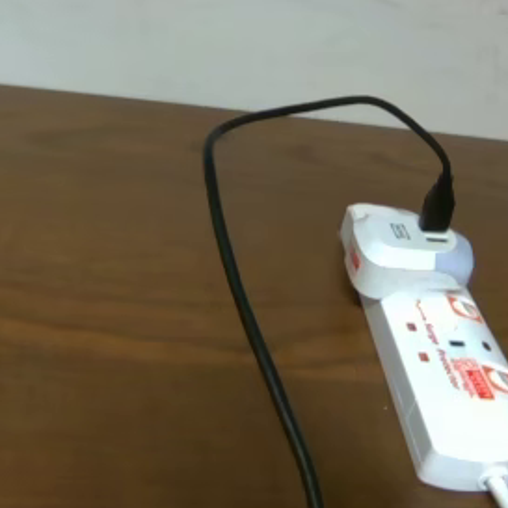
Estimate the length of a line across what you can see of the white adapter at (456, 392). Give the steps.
Real size ≈ 17.0 cm
Endpoints: (394, 209), (491, 492)
Size in pixels = √((491 - 394)² + (492 - 209)²) = 299 px
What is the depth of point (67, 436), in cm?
27.5
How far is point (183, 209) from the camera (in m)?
0.446
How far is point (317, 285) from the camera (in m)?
0.385
